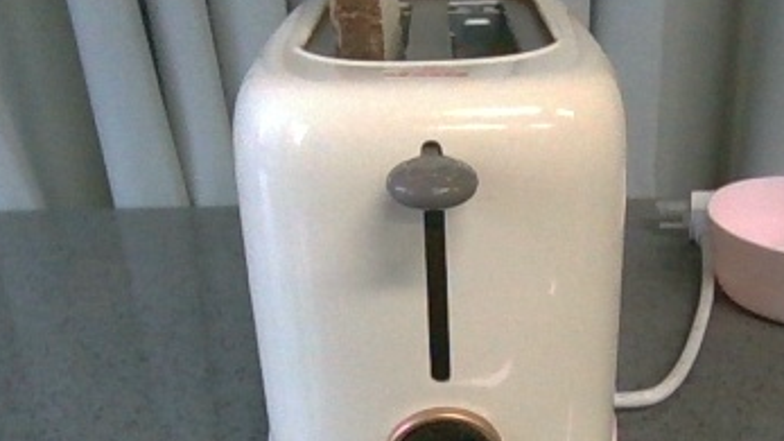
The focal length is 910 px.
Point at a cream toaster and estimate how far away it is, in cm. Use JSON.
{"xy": [430, 195], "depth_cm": 22.5}
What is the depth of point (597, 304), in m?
0.287
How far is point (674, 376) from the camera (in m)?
0.411
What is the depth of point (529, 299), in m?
0.274
